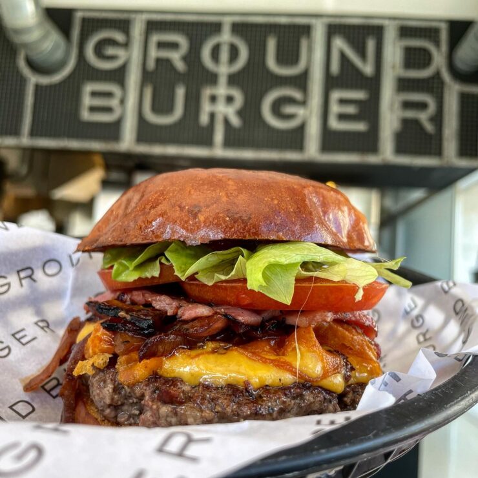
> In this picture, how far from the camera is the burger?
approximately 28.3 centimetres
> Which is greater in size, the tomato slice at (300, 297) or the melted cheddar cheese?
the melted cheddar cheese
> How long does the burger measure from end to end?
approximately 14.9 centimetres
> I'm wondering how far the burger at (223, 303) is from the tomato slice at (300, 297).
approximately 2.9 centimetres
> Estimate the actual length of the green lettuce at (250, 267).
approximately 11.4 centimetres
